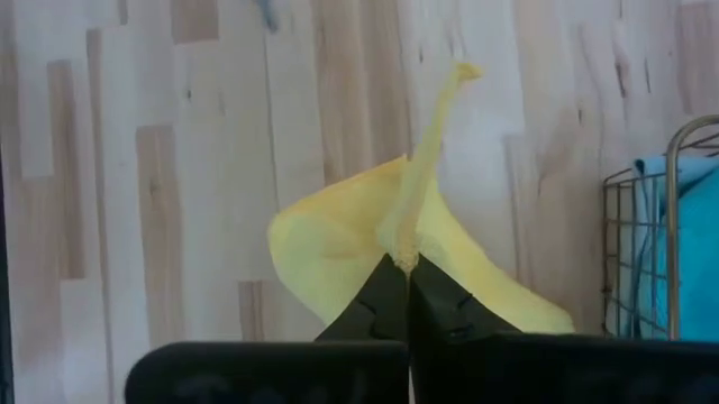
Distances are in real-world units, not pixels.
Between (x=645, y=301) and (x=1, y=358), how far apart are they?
1.781ft

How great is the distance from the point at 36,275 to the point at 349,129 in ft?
1.089

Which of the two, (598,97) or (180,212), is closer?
(598,97)

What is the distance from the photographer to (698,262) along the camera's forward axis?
9.16 inches

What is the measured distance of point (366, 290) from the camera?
0.258ft

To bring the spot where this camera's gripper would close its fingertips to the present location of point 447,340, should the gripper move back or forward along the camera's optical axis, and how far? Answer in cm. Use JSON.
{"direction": "back", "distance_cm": 4.9}

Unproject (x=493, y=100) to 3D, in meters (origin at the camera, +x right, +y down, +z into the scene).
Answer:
(0.113, -0.088, 0.308)

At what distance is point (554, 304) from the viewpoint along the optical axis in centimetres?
29.8

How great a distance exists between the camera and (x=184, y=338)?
33.0 centimetres

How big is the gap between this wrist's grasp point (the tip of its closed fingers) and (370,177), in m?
0.206

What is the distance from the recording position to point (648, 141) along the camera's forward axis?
295 mm

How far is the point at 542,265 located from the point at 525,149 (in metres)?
0.098

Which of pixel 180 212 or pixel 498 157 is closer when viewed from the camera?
pixel 498 157

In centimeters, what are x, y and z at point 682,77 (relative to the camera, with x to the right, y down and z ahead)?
(26.2, -10.3, 29.4)

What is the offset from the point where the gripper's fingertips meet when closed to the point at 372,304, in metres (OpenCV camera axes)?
(-0.008, 0.001, -0.038)

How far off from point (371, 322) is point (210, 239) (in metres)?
0.300

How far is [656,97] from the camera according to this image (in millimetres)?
295

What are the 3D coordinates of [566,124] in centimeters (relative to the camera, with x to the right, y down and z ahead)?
(17.2, -6.7, 30.2)

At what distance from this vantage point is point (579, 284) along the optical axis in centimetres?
29.8

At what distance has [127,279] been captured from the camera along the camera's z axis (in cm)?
33.7

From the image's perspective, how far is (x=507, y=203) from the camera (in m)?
0.306

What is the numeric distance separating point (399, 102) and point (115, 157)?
0.271 metres

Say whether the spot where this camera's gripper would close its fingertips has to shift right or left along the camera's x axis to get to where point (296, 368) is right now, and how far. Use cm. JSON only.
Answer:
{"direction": "left", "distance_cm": 1.7}

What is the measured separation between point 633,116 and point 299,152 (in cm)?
28.2
